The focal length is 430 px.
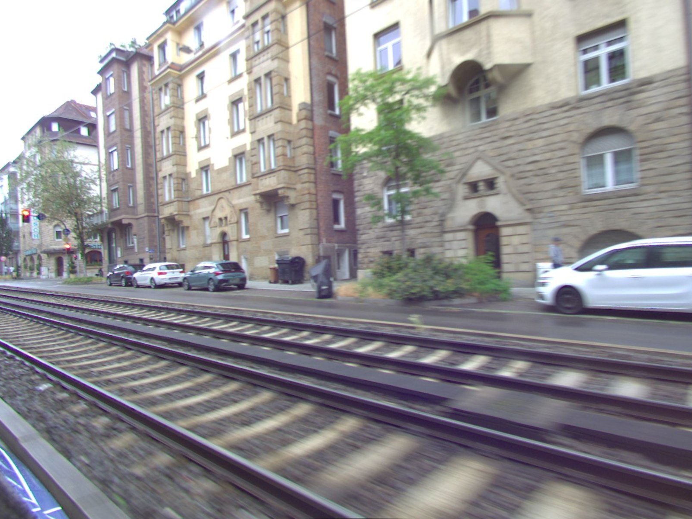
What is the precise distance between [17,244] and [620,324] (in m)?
81.5

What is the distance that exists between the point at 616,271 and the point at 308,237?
15797 millimetres

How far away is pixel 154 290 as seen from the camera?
24.2 meters

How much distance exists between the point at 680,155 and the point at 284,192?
16.9 m

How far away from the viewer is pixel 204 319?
11839 millimetres

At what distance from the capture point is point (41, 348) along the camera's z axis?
328 inches

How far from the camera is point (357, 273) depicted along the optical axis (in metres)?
25.2

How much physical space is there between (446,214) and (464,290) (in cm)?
519

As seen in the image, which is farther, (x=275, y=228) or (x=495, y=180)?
(x=275, y=228)

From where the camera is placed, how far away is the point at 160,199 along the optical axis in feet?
107

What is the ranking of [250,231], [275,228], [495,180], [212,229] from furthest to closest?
[212,229]
[250,231]
[275,228]
[495,180]

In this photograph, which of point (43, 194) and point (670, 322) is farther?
point (43, 194)

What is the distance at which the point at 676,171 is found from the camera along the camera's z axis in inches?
479

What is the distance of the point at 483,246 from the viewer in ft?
54.9

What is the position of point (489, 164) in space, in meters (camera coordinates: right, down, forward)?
(5.33, -3.40, 15.78)

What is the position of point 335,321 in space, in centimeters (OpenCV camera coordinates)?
(-22, 133, 962)

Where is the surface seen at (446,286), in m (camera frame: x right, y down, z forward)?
(2.90, 0.78, 12.38)

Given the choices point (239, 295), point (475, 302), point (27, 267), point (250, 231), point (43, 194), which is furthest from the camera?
point (27, 267)

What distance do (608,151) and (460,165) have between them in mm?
5093

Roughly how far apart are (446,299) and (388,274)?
243cm

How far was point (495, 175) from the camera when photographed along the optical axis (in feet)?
51.2

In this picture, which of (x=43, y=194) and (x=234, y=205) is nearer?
(x=234, y=205)

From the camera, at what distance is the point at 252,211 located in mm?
26243
